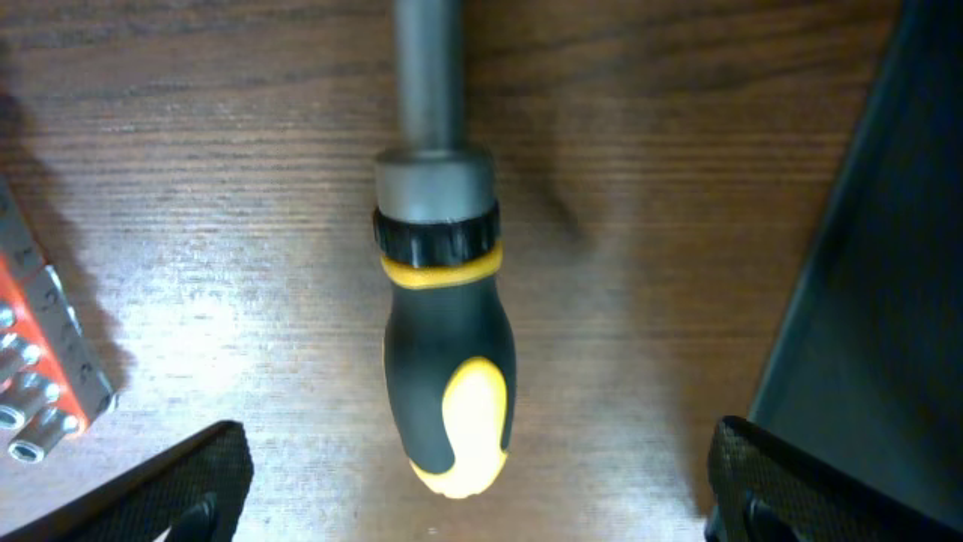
Query: displacement to the screwdriver at (x=449, y=345), fingertip origin, gripper axes
In inches, please. Leave out the unit. Positive means right and up and forward.
Result: [-0.2, 0.7, 0.3]
Query: Robot, how far forward along the tool axis is the socket strip at (x=57, y=393) from your fingertips, in inches? Leave out the unit.
Result: 1.1
Query: Would a move to the left bring the gripper in line with the socket strip at (x=57, y=393)?
Result: Yes
